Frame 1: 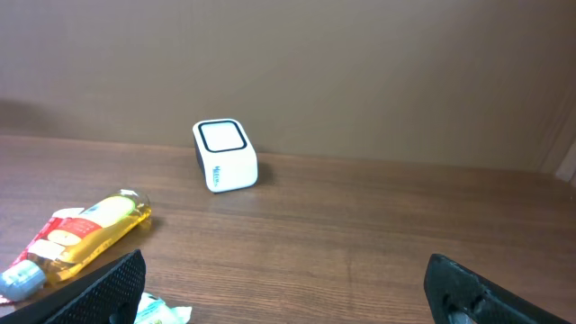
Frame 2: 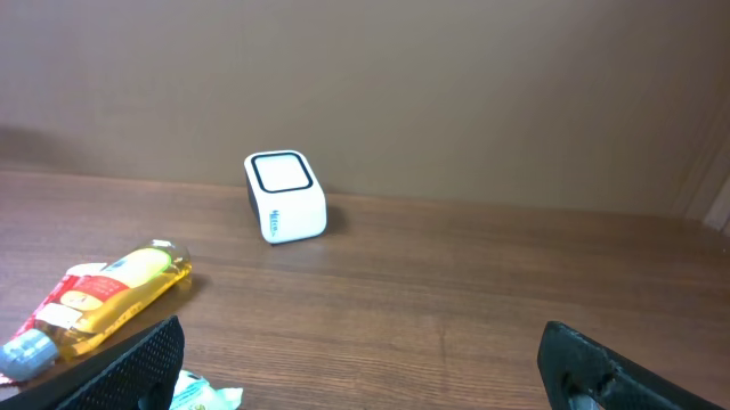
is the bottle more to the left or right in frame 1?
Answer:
left
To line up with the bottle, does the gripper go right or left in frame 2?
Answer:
left
